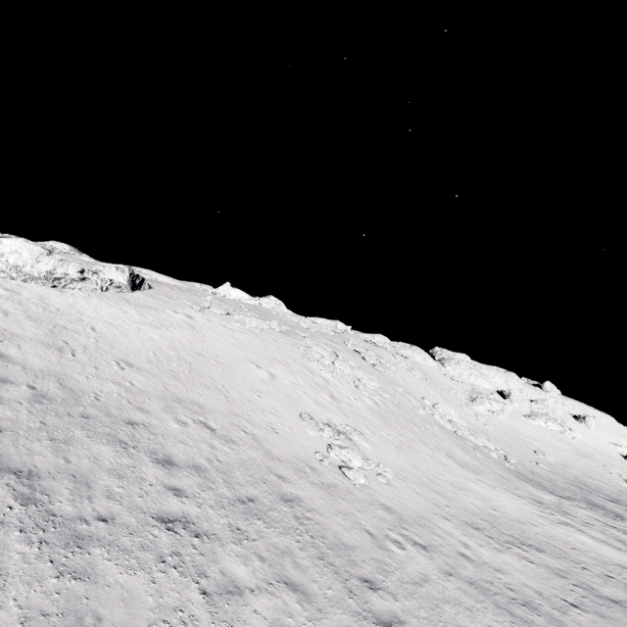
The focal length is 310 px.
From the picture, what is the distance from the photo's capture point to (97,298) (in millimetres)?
21438

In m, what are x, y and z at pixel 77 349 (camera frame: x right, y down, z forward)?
(-10.57, 1.60, 14.07)

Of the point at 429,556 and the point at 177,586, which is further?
the point at 429,556

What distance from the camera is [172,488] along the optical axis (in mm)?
8773

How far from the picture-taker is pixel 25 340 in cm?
1288

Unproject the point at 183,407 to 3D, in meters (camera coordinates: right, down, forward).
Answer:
(-5.52, 3.98, 13.33)

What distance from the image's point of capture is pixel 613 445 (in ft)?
190

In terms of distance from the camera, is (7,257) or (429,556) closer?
(429,556)

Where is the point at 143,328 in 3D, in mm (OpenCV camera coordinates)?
(-10674, 954, 19688)

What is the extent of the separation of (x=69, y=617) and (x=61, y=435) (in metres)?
5.19

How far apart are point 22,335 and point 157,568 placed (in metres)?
12.1

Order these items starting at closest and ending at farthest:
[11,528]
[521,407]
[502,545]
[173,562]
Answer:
1. [11,528]
2. [173,562]
3. [502,545]
4. [521,407]

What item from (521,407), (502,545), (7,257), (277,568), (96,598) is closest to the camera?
(96,598)

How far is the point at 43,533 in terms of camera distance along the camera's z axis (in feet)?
19.7

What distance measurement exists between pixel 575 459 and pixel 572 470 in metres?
7.47

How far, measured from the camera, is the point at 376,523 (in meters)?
11.5

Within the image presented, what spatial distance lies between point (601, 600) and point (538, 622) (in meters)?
5.38

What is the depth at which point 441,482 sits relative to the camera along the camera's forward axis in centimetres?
1797

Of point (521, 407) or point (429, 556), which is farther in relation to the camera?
point (521, 407)

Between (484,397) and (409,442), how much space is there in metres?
38.1

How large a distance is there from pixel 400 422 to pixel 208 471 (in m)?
17.0

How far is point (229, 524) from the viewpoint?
8.45 meters

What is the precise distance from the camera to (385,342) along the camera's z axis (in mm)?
61188
